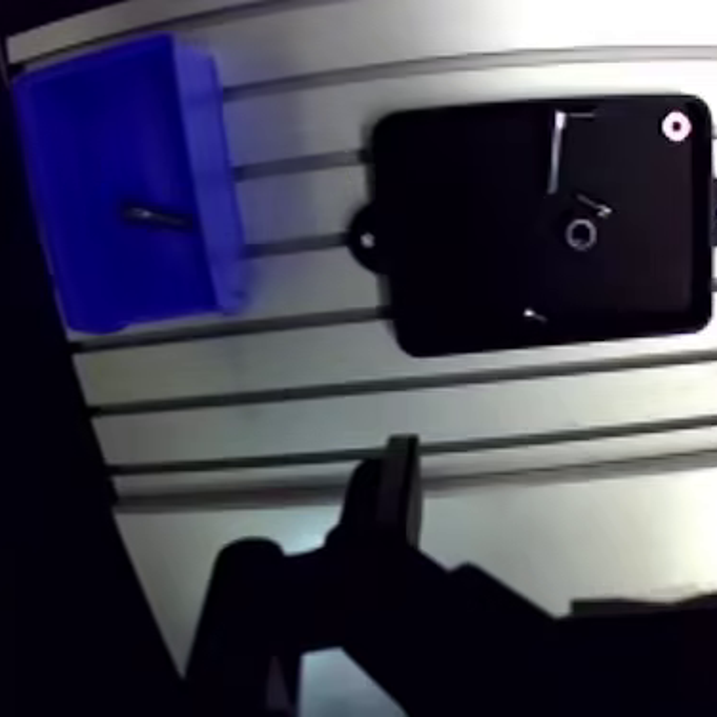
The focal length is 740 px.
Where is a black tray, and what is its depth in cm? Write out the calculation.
Pixel: (468, 286)
Edge pixels: (532, 100), (552, 345)
Apparent size = √((552 − 532)² + (345 − 100)²) = 246 px
True size ≈ 15.2 cm
Depth = focal length × true size / apparent size = 740 × 15.2 / 246 = 45.7 cm
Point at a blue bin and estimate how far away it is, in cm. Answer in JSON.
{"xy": [210, 170], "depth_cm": 38.0}
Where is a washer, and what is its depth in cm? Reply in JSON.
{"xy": [677, 126], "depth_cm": 41.4}
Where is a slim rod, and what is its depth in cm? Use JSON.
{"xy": [555, 149], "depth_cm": 41.5}
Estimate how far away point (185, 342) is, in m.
0.467
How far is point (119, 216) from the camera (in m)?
0.422
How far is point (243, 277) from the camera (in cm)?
42.8
